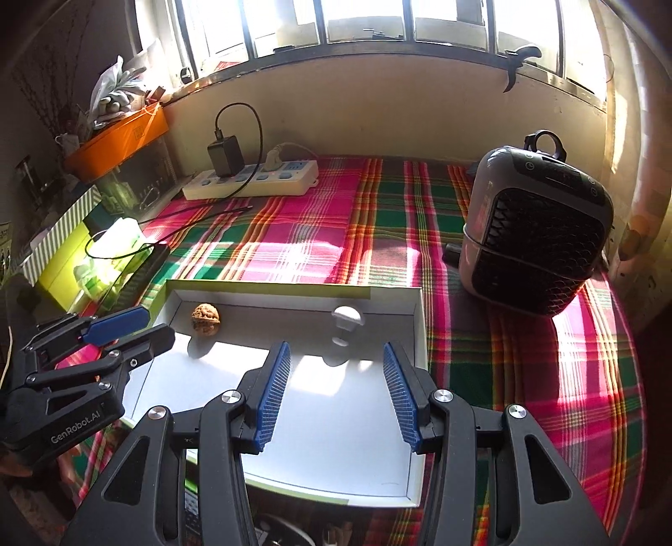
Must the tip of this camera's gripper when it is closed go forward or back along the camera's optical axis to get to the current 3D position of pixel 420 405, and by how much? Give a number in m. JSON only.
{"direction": "back", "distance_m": 0.057}

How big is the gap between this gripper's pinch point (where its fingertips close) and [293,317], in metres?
0.098

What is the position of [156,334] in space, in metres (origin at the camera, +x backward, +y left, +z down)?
(-0.134, 0.112, 0.034)

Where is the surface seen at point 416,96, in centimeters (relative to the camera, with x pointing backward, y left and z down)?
(-32.7, -13.5, -30.3)

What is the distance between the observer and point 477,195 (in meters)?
0.158

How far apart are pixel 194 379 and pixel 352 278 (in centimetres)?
17.4

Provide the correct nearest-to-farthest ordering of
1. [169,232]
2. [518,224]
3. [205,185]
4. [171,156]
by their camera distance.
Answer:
1. [518,224]
2. [169,232]
3. [205,185]
4. [171,156]

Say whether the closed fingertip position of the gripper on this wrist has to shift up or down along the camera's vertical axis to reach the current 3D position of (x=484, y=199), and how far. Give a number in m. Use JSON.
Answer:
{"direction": "up", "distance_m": 0.093}

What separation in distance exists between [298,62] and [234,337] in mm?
438

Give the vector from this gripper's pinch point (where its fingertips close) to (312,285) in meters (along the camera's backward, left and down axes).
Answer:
(-0.069, 0.017, -0.033)

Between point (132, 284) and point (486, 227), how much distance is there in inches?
16.24

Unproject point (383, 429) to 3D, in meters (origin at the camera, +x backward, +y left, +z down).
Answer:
(-0.152, -0.033, 0.100)

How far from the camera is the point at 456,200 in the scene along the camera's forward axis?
318 mm

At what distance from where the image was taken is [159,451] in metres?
0.048

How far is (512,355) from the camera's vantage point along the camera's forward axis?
0.558 ft

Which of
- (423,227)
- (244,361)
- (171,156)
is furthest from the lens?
(171,156)

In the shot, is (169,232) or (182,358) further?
(169,232)

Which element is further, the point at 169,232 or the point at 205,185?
the point at 205,185

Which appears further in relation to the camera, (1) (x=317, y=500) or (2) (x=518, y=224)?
(2) (x=518, y=224)

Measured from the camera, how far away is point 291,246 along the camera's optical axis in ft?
0.942

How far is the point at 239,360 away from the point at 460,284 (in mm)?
210

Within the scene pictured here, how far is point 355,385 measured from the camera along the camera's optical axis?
177 mm

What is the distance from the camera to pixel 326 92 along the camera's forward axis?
1.173 ft

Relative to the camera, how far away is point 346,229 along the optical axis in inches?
11.66

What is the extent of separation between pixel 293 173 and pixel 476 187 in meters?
0.278

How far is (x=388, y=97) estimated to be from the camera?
34.2cm

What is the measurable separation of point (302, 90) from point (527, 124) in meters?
0.400
